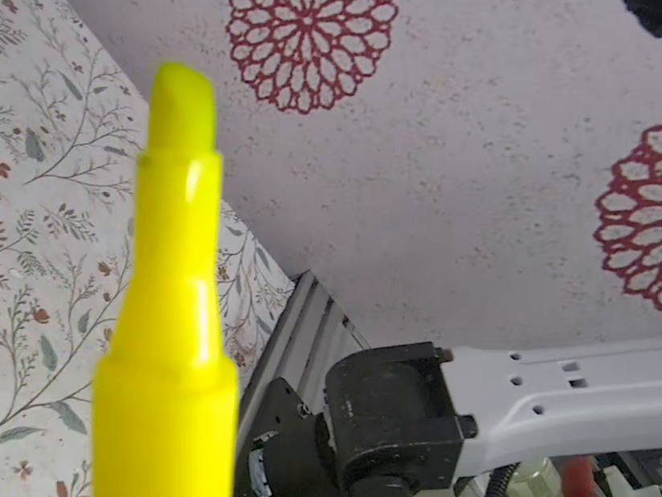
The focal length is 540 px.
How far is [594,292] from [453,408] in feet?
1.188

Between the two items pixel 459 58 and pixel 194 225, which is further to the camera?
pixel 459 58

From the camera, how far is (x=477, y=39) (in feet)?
1.943

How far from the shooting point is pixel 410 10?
0.590 metres

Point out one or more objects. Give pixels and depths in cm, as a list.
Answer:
- yellow pen [167,361]: 5.0 cm

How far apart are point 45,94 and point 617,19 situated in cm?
48.7

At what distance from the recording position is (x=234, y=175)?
66.7 cm

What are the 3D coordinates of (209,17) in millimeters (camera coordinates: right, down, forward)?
(-137, -236, 613)

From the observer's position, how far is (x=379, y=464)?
1.125ft

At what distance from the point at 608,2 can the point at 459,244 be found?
22.1 cm

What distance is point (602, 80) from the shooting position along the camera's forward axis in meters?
0.593

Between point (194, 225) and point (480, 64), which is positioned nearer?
point (194, 225)

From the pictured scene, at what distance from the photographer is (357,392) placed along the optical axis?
35.8cm

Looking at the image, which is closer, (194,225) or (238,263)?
(194,225)

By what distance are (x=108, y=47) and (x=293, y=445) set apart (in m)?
0.500

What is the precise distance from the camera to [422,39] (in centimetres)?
59.8

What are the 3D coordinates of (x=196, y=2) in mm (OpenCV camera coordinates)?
(-150, -252, 609)

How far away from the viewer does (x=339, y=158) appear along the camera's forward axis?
64.5cm
